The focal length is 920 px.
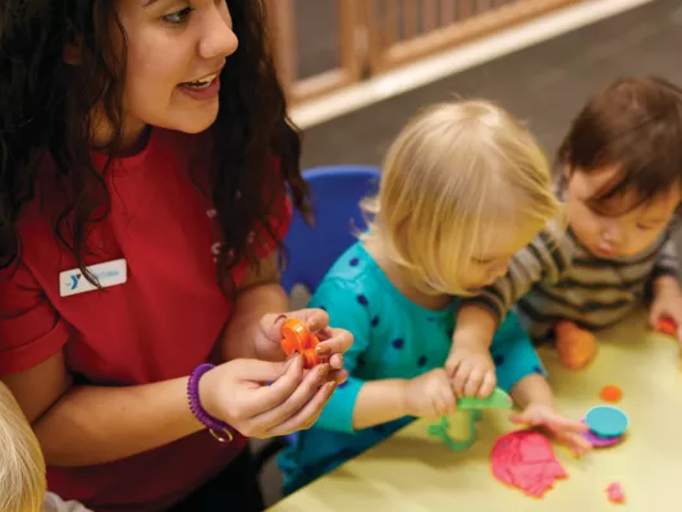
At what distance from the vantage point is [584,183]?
4.31 feet

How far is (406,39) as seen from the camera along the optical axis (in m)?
3.53

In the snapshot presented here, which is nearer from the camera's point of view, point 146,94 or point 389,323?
point 146,94

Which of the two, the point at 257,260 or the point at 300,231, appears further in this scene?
the point at 300,231

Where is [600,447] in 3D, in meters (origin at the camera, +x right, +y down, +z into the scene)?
(0.33, 0.24, 1.16)

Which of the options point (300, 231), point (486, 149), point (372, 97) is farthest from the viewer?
point (372, 97)

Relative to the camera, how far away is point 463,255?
1158 millimetres

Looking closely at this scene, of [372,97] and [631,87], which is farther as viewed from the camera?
[372,97]

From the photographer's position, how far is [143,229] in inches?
42.2

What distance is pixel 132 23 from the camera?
901 mm

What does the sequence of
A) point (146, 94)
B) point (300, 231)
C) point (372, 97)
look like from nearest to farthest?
point (146, 94) < point (300, 231) < point (372, 97)

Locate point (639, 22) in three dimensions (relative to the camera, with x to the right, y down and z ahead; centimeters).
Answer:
(125, -98, 388)

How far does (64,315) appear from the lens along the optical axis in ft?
3.33

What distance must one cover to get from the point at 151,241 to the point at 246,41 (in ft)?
0.85

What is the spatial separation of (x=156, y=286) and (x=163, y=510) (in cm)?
34

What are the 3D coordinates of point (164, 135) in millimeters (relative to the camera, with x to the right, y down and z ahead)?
(-212, -145, 1099)

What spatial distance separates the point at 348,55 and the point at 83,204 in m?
2.51

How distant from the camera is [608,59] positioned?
359 cm

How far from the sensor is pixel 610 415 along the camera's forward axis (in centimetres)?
119

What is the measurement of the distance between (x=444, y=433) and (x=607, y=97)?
21.2 inches

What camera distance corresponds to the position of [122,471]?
1.17 metres

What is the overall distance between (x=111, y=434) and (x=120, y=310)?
0.15 metres

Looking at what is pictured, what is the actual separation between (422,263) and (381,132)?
207 centimetres
